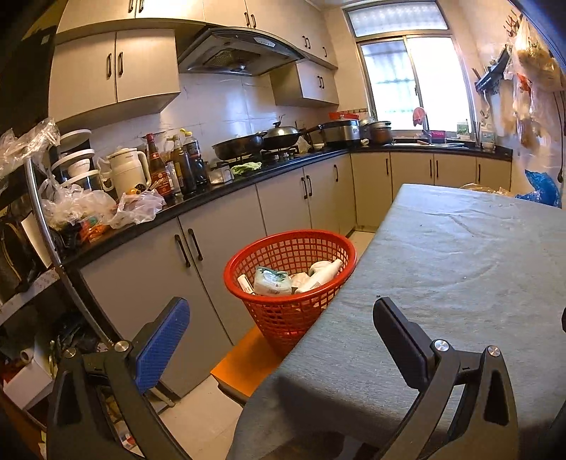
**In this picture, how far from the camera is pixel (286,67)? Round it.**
~1.4 metres

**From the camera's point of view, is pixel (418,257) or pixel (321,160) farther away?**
Pixel (321,160)

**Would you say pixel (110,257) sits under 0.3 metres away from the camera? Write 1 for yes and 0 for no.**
0

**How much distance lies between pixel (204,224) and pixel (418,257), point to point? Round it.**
~0.7 metres

